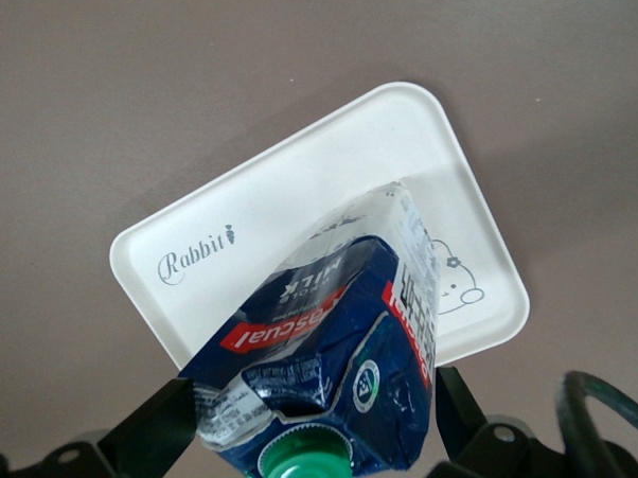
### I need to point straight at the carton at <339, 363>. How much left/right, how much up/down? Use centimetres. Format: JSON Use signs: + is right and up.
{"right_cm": 1.0, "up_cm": 2.0}

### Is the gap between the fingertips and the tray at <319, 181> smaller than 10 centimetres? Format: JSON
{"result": false}

